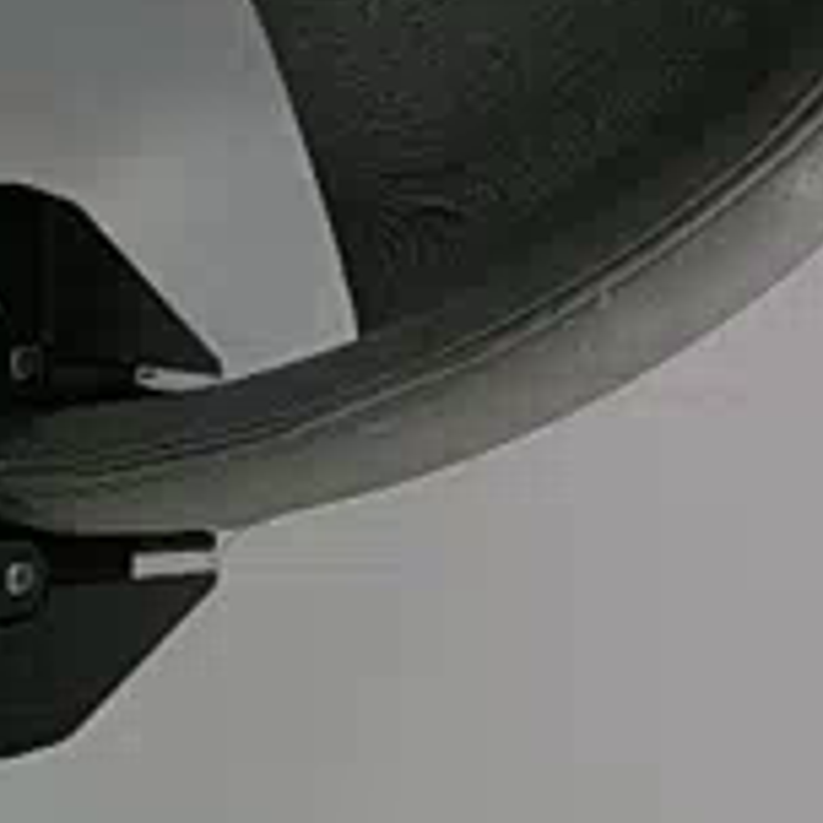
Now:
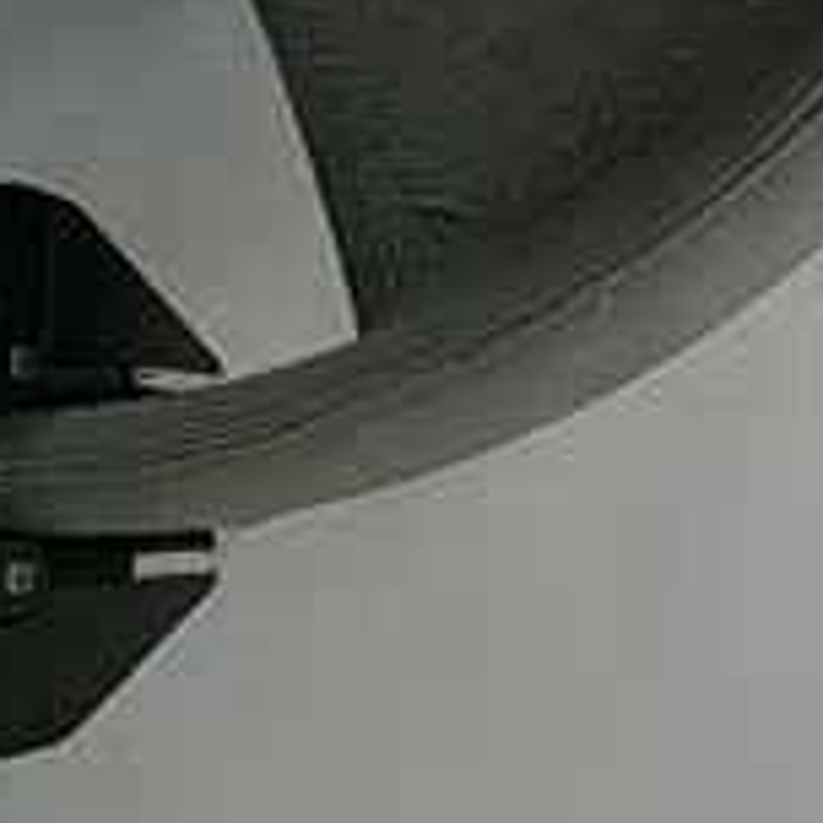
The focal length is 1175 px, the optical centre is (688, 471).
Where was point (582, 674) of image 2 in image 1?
[530, 625]
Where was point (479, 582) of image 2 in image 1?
[470, 549]
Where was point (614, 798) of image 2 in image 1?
[535, 713]
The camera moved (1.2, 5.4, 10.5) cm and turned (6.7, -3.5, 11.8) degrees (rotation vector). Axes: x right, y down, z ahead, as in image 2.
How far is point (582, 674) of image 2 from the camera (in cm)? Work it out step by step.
In image 1: (530, 625)
Lens distortion: small
With the camera's turn undone = (530, 625) rotated by (-6.7, 3.5, -11.8) degrees = (649, 788)
Disparity in y = 788 - 674 = 114 px
Pixels from centre = 788 - 471 = 317 px
Depth = (focal length × move down - pixels from centre × move ahead) / disparity = (1175 × 5.4 - 317 × 10.5) / 114 = (6345 - 3328.5) / 114 = 3016.5 / 114 = 26.5 cm
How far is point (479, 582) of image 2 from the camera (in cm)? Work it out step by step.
In image 1: (470, 549)
Lens distortion: small
With the camera's turn undone = (470, 549) rotated by (-6.7, 3.5, -11.8) degrees = (575, 723)
Disparity in y = 723 - 582 = 141 px
Pixels from centre = 723 - 471 = 252 px
Depth = (focal length × move down - pixels from centre × move ahead) / disparity = (1175 × 5.4 - 252 × 10.5) / 141 = (6345 - 2646) / 141 = 3699 / 141 = 26.2 cm
